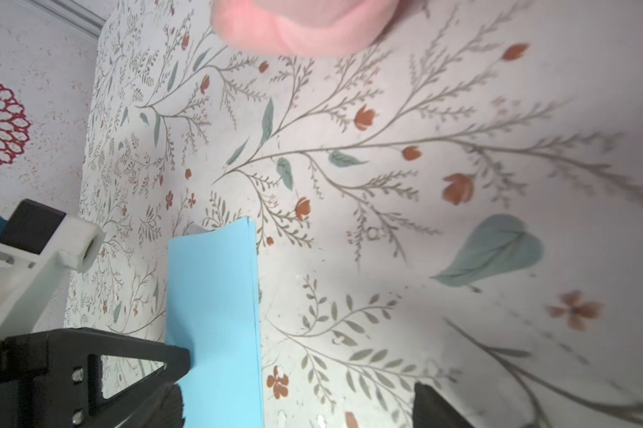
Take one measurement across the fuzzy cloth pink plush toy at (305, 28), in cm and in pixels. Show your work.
Actual size ≈ 7.8 cm
Endpoints: (214, 28), (384, 28)
Apparent size = 384 - 214 = 170 px
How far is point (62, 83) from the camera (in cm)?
56.0
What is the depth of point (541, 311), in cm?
8.8
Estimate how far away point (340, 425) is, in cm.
13.1
